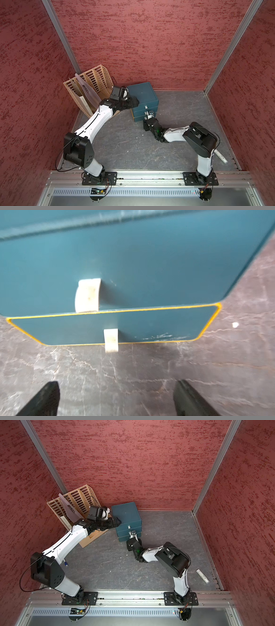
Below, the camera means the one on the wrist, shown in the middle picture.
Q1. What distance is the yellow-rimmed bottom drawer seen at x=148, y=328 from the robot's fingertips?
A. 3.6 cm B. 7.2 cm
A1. B

